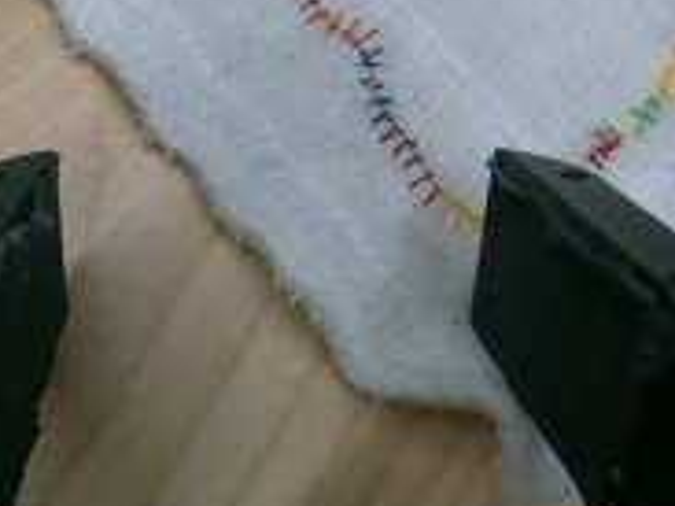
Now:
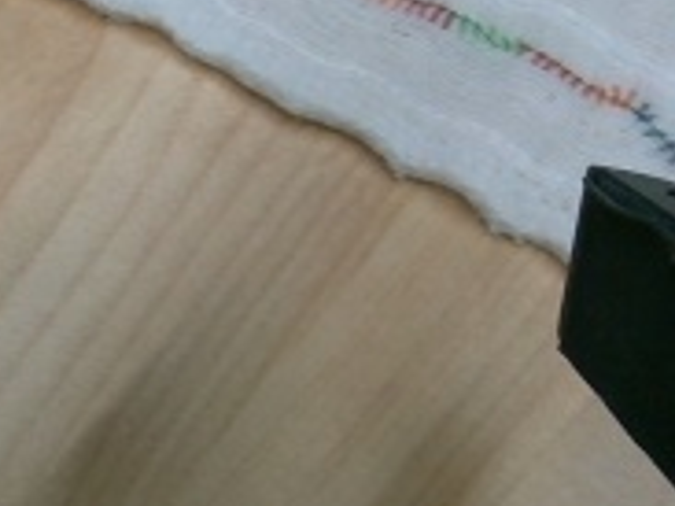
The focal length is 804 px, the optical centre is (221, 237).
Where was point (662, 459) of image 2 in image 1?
on the gripper
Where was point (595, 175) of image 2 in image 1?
on the gripper
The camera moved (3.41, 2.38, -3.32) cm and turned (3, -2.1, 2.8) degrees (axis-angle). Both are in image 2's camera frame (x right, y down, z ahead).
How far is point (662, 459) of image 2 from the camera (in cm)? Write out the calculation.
Same point in image 1: it moves with the camera, so can't triangulate
Estimated depth ≈ 8.5 cm
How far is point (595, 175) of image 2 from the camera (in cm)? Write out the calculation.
Same point in image 1: it moves with the camera, so can't triangulate
Estimated depth ≈ 9.5 cm
